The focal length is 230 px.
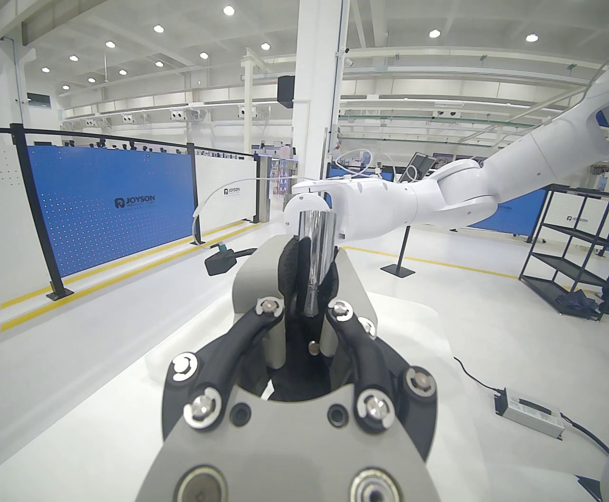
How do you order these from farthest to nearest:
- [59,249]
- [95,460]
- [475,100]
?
1. [475,100]
2. [59,249]
3. [95,460]

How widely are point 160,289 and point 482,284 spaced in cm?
313.5

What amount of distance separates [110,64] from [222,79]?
2588mm

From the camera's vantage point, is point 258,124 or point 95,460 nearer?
point 95,460

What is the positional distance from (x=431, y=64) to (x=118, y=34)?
650.7cm

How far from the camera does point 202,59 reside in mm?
5265

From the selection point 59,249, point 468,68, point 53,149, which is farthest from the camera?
point 468,68

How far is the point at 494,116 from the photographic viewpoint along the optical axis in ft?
16.677

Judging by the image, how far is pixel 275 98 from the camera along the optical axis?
18.691ft

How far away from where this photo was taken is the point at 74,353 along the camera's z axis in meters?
1.153

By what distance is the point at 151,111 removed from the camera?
5.533 meters

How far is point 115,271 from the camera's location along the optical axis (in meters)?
2.037

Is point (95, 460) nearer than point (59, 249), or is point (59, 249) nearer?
point (95, 460)

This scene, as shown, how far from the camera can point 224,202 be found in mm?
3340

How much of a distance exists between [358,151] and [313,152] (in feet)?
4.373

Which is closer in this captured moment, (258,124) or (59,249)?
(59,249)

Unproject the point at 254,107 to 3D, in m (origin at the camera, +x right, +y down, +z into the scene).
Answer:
(-0.968, -3.828, 5.798)

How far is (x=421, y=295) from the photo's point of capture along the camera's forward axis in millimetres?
2061

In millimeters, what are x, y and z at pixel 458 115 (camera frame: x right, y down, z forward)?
(4129, -3442, 5338)

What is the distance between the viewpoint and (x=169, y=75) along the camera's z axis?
18.016 ft

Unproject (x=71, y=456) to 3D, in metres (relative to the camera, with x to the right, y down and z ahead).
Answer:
(-0.290, 0.265, 0.260)

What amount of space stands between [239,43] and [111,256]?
5.816 m

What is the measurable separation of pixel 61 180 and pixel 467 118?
295.82 inches
